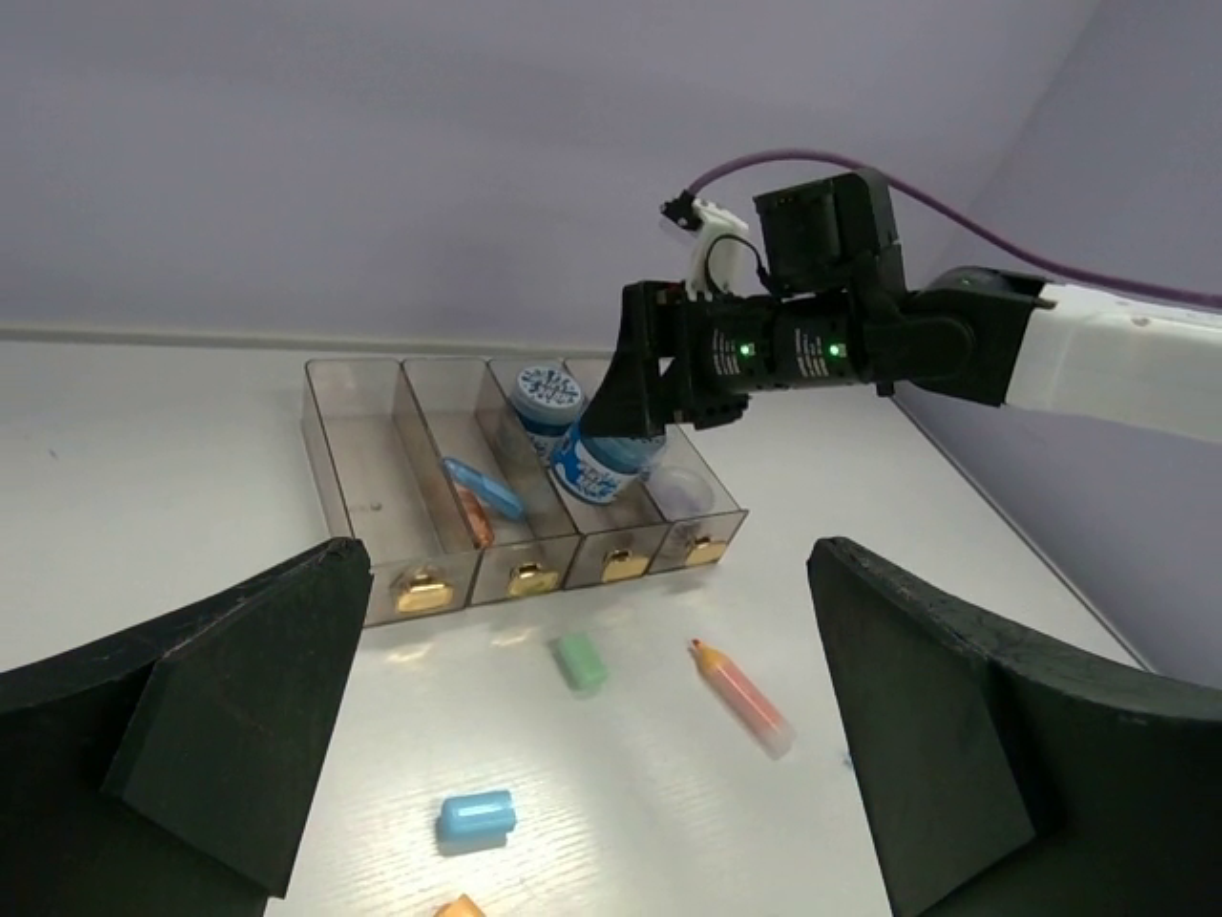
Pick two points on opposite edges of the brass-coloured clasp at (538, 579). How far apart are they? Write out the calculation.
Physical span ≈ 3.6 cm
Opposite edges: (510, 579), (558, 579)
Span in pixels = 558 - 510 = 48 px
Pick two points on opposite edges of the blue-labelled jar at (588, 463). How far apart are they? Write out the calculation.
Physical span ≈ 7.2 cm
Opposite edges: (552, 458), (645, 472)
Span in pixels = √((645 - 552)² + (472 - 458)²) = 94 px
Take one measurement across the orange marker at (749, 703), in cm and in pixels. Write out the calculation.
Physical span ≈ 10.4 cm
Opposite edges: (694, 641), (790, 750)
Span in pixels = √((790 - 694)² + (750 - 641)²) = 145 px
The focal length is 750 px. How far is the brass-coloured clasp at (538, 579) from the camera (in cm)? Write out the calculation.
Depth = focal length · physical span / span in pixels = 750 · 3.6 / 48 = 56.2 cm
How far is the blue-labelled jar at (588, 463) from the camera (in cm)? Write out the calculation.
Depth = focal length · physical span / span in pixels = 750 · 7.2 / 94 = 57.4 cm
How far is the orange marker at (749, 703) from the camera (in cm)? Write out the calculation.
Depth = focal length · physical span / span in pixels = 750 · 10.4 / 145 = 53.8 cm
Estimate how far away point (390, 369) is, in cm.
63.9
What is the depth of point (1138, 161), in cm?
78.7
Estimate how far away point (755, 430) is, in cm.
84.3
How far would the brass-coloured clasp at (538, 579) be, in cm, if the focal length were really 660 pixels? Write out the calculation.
Depth = focal length · physical span / span in pixels = 660 · 3.6 / 48 = 49.5 cm
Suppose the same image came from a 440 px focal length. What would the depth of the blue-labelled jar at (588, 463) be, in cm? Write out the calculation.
Depth = focal length · physical span / span in pixels = 440 · 7.2 / 94 = 33.7 cm
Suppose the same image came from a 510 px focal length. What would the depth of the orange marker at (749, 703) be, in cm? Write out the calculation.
Depth = focal length · physical span / span in pixels = 510 · 10.4 / 145 = 36.6 cm
